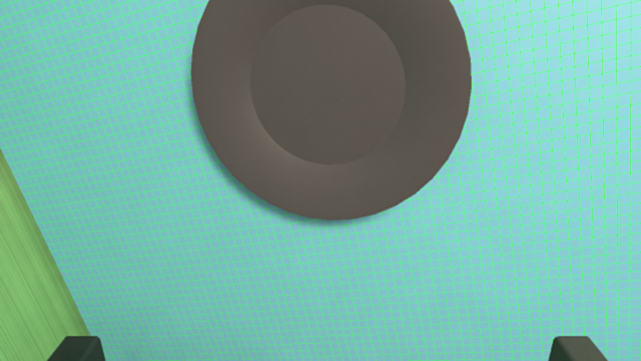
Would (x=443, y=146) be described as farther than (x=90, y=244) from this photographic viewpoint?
No

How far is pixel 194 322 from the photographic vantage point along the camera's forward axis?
472 mm

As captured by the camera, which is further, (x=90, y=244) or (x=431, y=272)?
(x=90, y=244)

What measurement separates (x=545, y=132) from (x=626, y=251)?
12.1 cm

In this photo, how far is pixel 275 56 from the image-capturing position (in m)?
0.343

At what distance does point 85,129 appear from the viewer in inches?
16.16

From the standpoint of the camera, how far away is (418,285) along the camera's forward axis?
0.396m

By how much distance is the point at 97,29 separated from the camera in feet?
1.216

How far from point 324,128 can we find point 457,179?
117 mm

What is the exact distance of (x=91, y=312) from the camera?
1.641 feet

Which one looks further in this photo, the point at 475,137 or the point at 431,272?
the point at 431,272

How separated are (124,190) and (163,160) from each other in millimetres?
59

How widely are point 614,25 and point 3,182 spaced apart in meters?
0.726

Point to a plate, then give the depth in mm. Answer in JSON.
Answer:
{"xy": [332, 98], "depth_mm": 346}

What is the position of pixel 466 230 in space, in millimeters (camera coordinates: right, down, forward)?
(124, 42, 366)

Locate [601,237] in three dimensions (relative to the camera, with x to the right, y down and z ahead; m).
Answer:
(0.225, 0.045, 0.344)

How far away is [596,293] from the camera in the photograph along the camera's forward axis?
36.2 centimetres

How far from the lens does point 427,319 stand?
407mm
